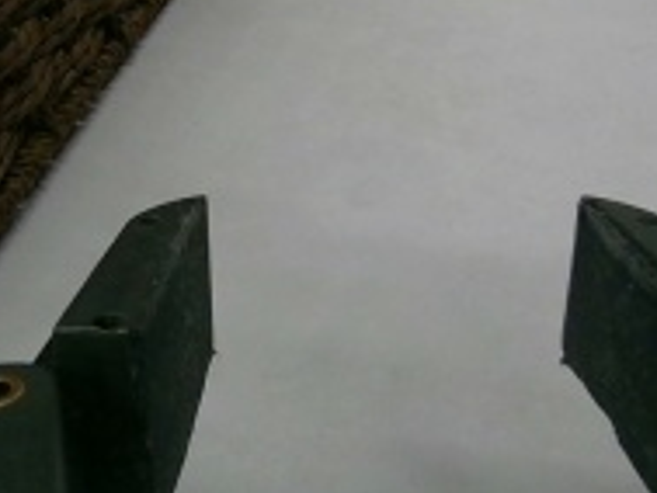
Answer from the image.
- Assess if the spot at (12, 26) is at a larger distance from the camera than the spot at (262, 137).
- no
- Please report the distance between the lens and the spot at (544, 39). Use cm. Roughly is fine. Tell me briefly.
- 24 centimeters.
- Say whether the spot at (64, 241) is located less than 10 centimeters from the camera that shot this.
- no
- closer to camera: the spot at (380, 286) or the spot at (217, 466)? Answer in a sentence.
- I'd say the spot at (217, 466).
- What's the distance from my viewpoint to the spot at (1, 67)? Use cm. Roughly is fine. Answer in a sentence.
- It's about 17 centimeters away.
